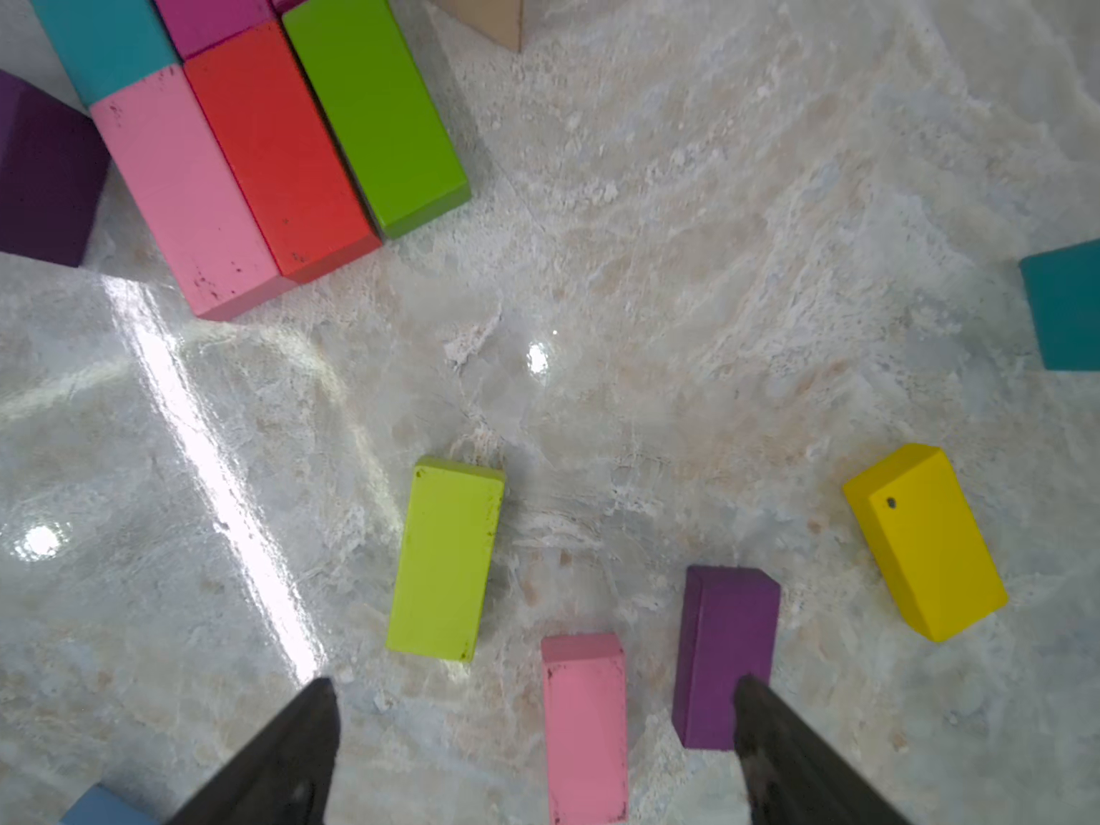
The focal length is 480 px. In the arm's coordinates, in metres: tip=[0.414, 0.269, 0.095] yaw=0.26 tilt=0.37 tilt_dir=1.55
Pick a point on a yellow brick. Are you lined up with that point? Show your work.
Yellow brick: at (926, 542)
Going straight down, the gripper lands at: (523, 552)
Error right in the image ≈ 0.142 m
Error up in the image ≈ 0.006 m
Image right, in the arm's axes = (cos(yaw), sin(yaw)) = (cos(0.26), sin(0.26)) = (0.966, 0.257)
Image up, in the arm's axes = (-sin(yaw), cos(yaw)) = (-0.257, 0.966)
Move = error right × image right + error up × image up = 0.142 × (0.966, 0.257) + 0.006 × (-0.257, 0.966) = (0.136, 0.042) m
Goal = tip + move = (0.414, 0.269) + (0.136, 0.042) = (0.550, 0.311) m
Length of the move = √(0.136² + 0.042²) = 0.142 m
Lined up (within 0.02 m)? 0.142 ≥ 0.02, so no
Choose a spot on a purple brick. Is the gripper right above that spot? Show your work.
Purple brick: at (725, 653)
Going straight down, the gripper lands at: (523, 552)
Error right in the image ≈ 0.070 m
Error up in the image ≈ -0.031 m
Image right, in the arm's axes = (cos(yaw), sin(yaw)) = (cos(0.26), sin(0.26)) = (0.966, 0.257)
Image up, in the arm's axes = (-sin(yaw), cos(yaw)) = (-0.257, 0.966)
Move = error right × image right + error up × image up = 0.070 × (0.966, 0.257) + (-0.031) × (-0.257, 0.966) = (0.076, -0.012) m
Goal = tip + move = (0.414, 0.269) + (0.076, -0.012) = (0.490, 0.257) m
Length of the move = √(0.076² + (-0.012)²) = 0.077 m
Lined up (within 0.02 m)? 0.077 ≥ 0.02, so no
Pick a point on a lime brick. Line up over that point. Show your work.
Lime brick: at (446, 557)
Going straight down, the gripper lands at: (523, 552)
Error right in the image ≈ -0.027 m
Error up in the image ≈ 0.005 m
Image right, in the arm's axes = (cos(yaw), sin(yaw)) = (cos(0.26), sin(0.26)) = (0.966, 0.257)
Image up, in the arm's axes = (-sin(yaw), cos(yaw)) = (-0.257, 0.966)
Move = error right × image right + error up × image up = -0.027 × (0.966, 0.257) + 0.005 × (-0.257, 0.966) = (-0.027, -0.002) m
Goal = tip + move = (0.414, 0.269) + (-0.027, -0.002) = (0.387, 0.267) m
Length of the move = √((-0.027)² + (-0.002)²) = 0.027 m
Lined up before moving (within 0.02 m)? 0.027 ≥ 0.02, so no
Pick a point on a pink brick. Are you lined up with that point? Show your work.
Pink brick: at (585, 732)
Going straight down, the gripper lands at: (523, 552)
Error right in the image ≈ 0.020 m
Error up in the image ≈ -0.056 m
Image right, in the arm's axes = (cos(yaw), sin(yaw)) = (cos(0.26), sin(0.26)) = (0.966, 0.257)
Image up, in the arm's axes = (-sin(yaw), cos(yaw)) = (-0.257, 0.966)
Move = error right × image right + error up × image up = 0.020 × (0.966, 0.257) + (-0.056) × (-0.257, 0.966) = (0.034, -0.049) m
Goal = tip + move = (0.414, 0.269) + (0.034, -0.049) = (0.448, 0.220) m
Length of the move = √(0.034² + (-0.049)²) = 0.060 m
Lined up (within 0.02 m)? 0.060 ≥ 0.02, so no
